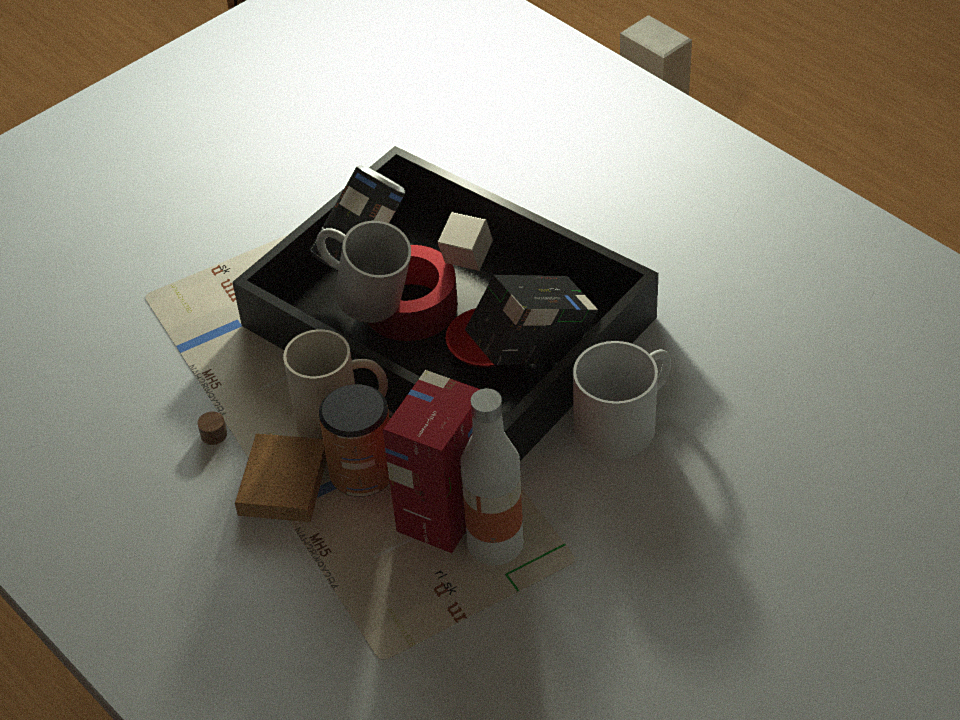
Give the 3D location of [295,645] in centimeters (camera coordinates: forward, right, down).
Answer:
(173.9, -18.9, 29.3)

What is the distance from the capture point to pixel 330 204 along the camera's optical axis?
2.080 meters

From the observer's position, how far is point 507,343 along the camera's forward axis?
187.7cm

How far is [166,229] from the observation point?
2.175m

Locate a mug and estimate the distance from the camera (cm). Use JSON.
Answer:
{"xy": [617, 381], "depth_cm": 192.4}

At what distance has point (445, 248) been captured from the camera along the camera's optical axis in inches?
78.86

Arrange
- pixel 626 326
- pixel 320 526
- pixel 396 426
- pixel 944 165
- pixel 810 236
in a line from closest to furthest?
pixel 396 426
pixel 320 526
pixel 626 326
pixel 810 236
pixel 944 165

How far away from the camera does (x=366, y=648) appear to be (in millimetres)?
1733

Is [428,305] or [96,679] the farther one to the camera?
[428,305]

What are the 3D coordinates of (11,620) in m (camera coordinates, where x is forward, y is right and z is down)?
(2.779, -0.767, 0.427)

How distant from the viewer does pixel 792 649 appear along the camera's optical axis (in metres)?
1.709

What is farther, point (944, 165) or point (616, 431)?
point (944, 165)

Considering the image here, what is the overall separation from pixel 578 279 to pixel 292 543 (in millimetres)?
495

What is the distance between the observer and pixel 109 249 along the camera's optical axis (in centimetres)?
215.5

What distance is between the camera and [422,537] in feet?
5.946

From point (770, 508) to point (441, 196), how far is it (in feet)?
1.960

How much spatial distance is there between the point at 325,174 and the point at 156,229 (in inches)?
9.15

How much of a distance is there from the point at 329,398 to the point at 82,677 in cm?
38.3
